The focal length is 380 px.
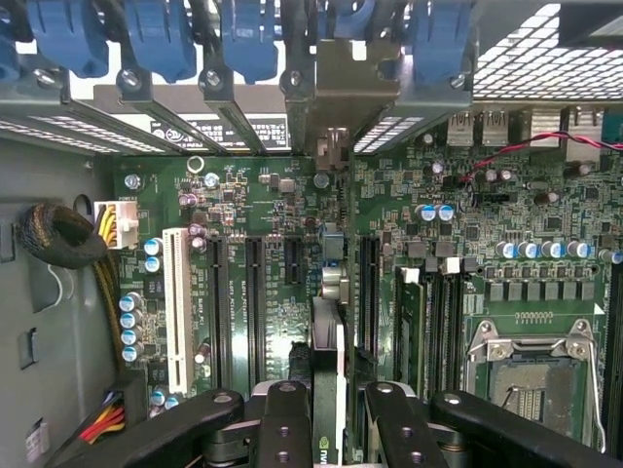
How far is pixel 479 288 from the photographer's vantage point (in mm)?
213

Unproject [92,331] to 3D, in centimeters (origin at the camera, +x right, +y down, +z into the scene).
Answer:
(-11.1, 4.7, 19.3)

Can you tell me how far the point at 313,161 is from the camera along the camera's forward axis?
8.04 inches

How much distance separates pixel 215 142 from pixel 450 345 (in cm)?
16.4

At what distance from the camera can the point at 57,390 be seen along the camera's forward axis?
16.7 centimetres

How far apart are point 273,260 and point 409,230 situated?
7.6cm

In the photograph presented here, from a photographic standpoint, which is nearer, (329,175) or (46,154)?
(46,154)

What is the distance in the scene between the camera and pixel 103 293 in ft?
0.656

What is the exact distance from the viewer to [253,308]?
0.210m

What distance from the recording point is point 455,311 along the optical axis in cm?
21.2

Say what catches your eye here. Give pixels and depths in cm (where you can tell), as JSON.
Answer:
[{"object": "green motherboard", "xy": [262, 195], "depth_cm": 20.5}, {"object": "gpu", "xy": [325, 340]}, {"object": "CPU socket", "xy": [531, 370], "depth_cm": 21.7}]

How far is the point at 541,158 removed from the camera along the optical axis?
201mm

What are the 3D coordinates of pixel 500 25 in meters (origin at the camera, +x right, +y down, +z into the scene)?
(0.048, -0.054, 0.096)

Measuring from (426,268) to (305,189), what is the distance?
75 mm

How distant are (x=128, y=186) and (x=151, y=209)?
0.017 metres

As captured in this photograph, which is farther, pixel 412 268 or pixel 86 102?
pixel 412 268

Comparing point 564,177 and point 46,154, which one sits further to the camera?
point 564,177

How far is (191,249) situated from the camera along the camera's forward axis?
204 millimetres
